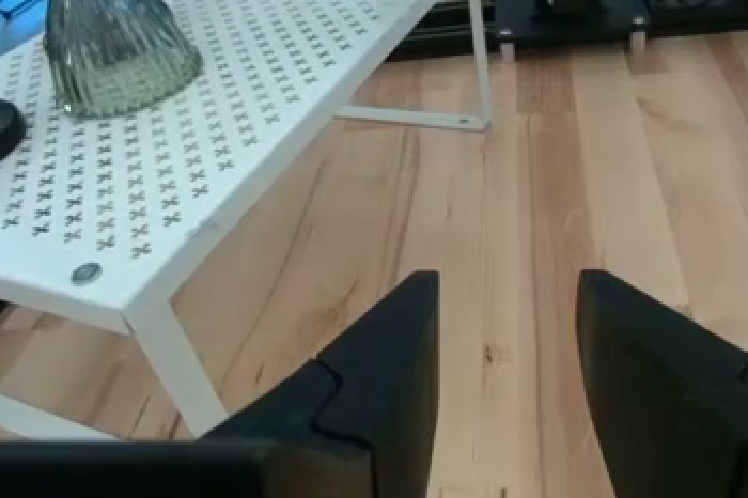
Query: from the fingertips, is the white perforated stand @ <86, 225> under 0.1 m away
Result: No.
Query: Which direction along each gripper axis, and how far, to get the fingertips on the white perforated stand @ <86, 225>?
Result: Left 0.140 m, then down 0.041 m, then forward 0.129 m.
